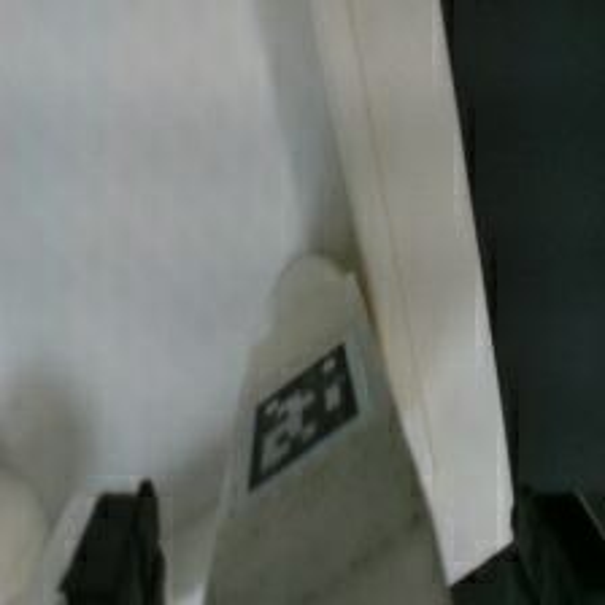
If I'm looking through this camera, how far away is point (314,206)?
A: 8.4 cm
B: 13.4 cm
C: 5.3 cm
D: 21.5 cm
B
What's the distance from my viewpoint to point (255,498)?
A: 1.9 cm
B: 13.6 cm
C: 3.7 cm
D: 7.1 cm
D
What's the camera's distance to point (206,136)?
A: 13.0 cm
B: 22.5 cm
A
